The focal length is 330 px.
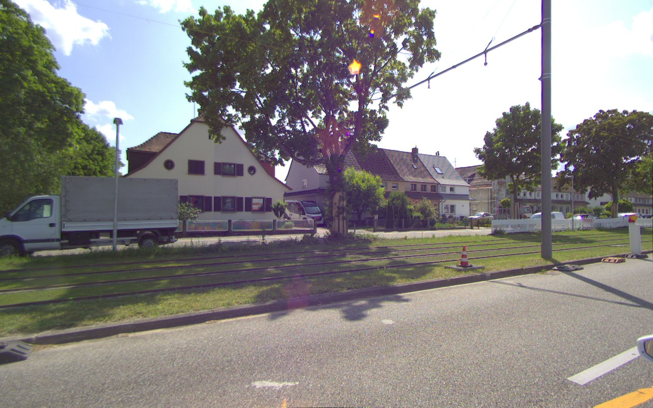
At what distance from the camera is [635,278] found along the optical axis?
25.4 ft

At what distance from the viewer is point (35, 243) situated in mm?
11341

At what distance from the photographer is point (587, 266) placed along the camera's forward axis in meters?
9.60

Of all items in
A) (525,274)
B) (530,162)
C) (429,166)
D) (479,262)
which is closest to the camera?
(525,274)

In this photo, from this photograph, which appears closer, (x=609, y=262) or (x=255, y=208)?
(x=609, y=262)

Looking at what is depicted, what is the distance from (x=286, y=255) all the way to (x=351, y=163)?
31247 mm

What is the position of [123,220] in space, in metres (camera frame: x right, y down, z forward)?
(-7.73, 0.50, 12.59)

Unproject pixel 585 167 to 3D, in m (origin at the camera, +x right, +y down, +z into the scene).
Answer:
(25.72, -3.81, 33.64)

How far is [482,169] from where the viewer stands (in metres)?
27.7

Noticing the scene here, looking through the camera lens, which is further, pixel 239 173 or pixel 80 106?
pixel 239 173

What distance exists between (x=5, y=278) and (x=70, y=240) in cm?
464

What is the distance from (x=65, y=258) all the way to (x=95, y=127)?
37.0m

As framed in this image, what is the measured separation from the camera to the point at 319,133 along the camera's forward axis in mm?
17364

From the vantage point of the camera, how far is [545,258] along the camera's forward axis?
10.2m

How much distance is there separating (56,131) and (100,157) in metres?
32.7

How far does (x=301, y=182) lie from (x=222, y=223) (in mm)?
15803

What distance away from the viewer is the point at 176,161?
2633cm

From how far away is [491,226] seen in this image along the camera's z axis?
23.8 m

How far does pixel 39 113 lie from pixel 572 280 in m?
16.2

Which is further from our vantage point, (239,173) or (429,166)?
(429,166)

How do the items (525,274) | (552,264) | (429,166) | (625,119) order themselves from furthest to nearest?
(429,166) > (625,119) > (552,264) > (525,274)

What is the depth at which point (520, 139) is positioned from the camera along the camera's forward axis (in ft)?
80.3

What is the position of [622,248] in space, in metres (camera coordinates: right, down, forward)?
(11.43, 1.56, 13.04)
